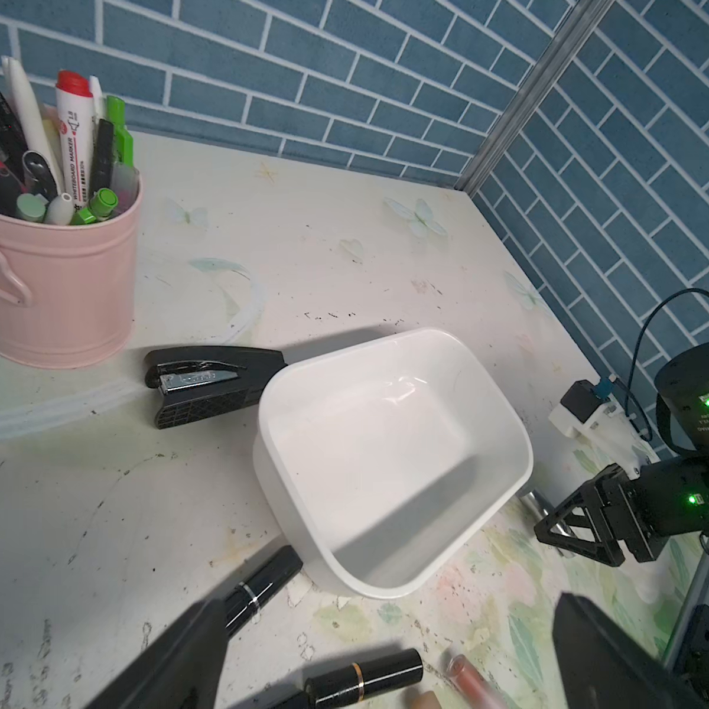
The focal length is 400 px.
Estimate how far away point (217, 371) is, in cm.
30.4
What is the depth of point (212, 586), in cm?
25.1
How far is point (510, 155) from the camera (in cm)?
77.2
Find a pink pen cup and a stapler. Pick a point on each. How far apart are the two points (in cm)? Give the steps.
Pink pen cup: pixel (44, 279), depth: about 21.1 cm
Stapler: pixel (210, 380), depth: about 29.5 cm
Gap across the image: about 7.2 cm
Depth gap = 29.5 - 21.1 = 8.4 cm
Distance = sqrt(gap across the image^2 + depth gap^2) = sqrt(7.2^2 + 8.4^2) = 11.1 cm
